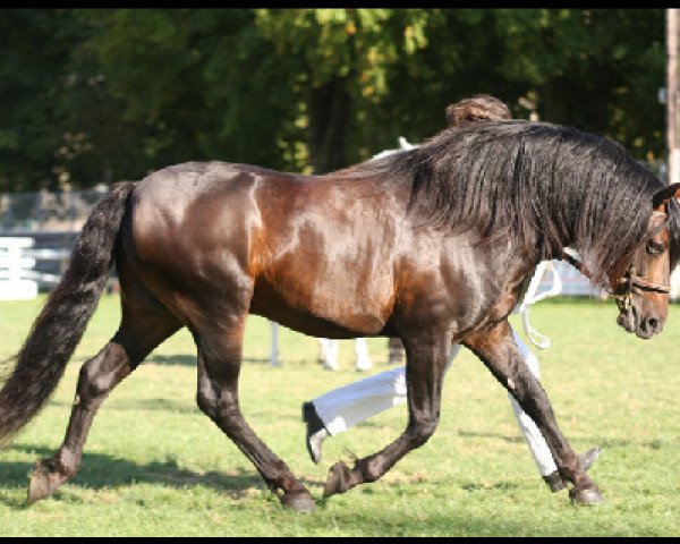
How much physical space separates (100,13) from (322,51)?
14.6 meters

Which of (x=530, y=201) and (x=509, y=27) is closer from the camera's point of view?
(x=530, y=201)

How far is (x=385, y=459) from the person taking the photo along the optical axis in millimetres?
13109

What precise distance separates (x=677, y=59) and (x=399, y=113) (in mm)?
14319

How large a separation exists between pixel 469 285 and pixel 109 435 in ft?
20.7

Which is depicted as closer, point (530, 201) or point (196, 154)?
point (530, 201)

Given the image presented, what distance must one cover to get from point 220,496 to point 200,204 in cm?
181

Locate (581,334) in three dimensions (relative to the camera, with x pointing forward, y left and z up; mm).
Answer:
(36156, -3363, -874)

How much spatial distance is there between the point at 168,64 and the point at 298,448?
152 ft

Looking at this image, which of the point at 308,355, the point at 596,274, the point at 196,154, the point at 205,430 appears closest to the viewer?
the point at 596,274

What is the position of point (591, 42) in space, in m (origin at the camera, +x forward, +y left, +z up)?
(57.47, -5.55, 5.07)

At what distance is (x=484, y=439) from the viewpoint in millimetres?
18234

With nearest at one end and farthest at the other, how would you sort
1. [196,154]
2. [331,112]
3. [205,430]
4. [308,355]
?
[205,430] → [308,355] → [331,112] → [196,154]

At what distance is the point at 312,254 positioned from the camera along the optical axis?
42.9 feet

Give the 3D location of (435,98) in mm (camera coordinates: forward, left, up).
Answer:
(63969, -2355, 4277)

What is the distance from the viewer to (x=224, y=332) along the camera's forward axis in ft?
43.8

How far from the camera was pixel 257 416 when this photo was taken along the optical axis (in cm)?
2069

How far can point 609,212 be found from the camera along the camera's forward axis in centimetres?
1298

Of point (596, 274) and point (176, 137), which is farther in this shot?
point (176, 137)

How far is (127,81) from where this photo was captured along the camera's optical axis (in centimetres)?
6400

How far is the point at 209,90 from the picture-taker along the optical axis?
65.3 meters

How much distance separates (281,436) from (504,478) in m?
3.54

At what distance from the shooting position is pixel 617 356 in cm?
2992
